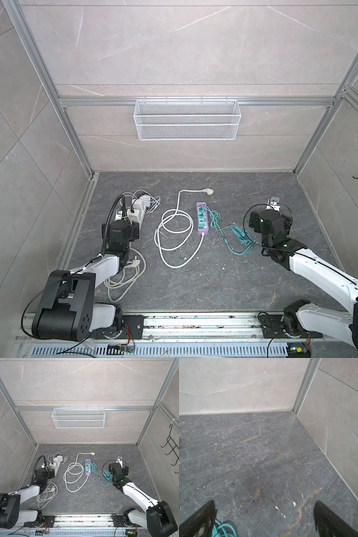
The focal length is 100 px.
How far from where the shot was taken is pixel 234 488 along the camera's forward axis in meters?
0.256

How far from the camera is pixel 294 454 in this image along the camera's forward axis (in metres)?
0.355

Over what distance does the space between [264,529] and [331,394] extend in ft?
1.518

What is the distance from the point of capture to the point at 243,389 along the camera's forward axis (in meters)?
0.420

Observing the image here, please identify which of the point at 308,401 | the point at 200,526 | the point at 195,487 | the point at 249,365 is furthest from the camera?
the point at 308,401

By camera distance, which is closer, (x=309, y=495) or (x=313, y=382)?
(x=309, y=495)

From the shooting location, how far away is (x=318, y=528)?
0.087 meters

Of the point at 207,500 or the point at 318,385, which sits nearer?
the point at 207,500

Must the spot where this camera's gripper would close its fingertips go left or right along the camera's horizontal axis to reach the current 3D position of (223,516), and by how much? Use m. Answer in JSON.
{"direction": "left", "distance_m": 0.094}

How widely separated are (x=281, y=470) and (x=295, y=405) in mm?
381

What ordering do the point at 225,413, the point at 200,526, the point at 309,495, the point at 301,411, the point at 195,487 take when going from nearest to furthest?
the point at 200,526 → the point at 195,487 → the point at 309,495 → the point at 225,413 → the point at 301,411

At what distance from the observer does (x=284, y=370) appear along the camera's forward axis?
419 millimetres

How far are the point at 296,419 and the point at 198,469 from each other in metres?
0.435

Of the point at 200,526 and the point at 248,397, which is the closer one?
the point at 200,526

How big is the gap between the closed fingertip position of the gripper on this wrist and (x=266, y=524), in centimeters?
16.9

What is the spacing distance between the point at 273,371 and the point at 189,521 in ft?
1.599

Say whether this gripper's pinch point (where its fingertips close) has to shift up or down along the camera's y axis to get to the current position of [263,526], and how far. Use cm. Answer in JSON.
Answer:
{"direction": "down", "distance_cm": 11.2}

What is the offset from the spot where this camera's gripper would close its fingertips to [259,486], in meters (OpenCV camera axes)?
(-0.021, 0.049, 0.174)

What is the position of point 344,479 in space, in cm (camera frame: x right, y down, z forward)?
(28.0, 10.9, 37.8)

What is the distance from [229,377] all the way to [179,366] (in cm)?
15.0

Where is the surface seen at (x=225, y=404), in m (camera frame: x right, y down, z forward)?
(-0.192, -0.179, 0.439)

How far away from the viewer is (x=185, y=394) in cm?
36.8

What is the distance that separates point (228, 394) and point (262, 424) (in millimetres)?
182

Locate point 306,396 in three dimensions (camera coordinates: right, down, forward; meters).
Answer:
(0.186, -0.236, 0.503)

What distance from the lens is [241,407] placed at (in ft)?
1.545

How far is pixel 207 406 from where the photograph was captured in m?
0.420

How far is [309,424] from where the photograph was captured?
0.509 metres
